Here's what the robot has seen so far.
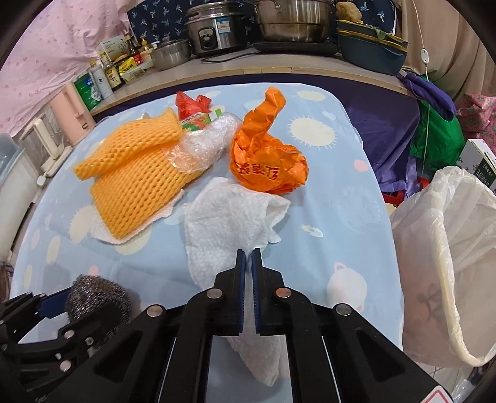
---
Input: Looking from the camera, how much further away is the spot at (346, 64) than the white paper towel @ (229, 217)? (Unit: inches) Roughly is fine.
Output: I'd say 9 inches.
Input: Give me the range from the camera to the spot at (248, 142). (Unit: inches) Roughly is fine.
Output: Its depth is about 6 inches.
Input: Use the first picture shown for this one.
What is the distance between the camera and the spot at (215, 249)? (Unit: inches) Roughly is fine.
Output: I'd estimate 6 inches.
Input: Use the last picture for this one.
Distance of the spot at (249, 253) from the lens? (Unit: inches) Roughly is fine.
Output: Roughly 5 inches.
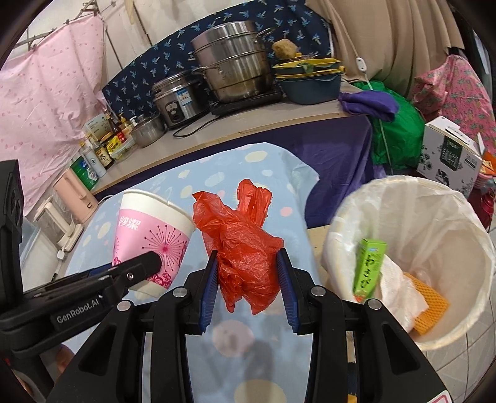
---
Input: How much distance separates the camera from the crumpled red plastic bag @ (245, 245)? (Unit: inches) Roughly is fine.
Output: Around 4 inches.
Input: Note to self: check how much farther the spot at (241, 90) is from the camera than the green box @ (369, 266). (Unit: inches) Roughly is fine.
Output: That's about 14 inches.
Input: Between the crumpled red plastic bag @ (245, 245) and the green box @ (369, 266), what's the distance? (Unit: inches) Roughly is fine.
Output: Roughly 10 inches in a straight line.
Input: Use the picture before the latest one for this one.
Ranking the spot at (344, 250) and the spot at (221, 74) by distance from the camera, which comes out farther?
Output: That's the spot at (221, 74).
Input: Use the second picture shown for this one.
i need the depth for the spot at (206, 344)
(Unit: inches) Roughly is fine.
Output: Close to 7 inches.
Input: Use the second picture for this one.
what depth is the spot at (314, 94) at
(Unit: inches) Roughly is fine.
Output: It's roughly 20 inches from the lens.
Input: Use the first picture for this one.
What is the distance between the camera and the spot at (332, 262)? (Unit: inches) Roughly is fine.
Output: Maybe 5 inches.
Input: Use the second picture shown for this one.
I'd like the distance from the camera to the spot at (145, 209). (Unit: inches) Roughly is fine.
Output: About 6 inches from the camera.
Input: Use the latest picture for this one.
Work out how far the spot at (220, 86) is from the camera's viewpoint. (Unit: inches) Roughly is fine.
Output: Looks like 24 inches.
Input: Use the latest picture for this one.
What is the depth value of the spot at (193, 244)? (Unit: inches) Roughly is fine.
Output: The spot at (193, 244) sits about 12 inches away.
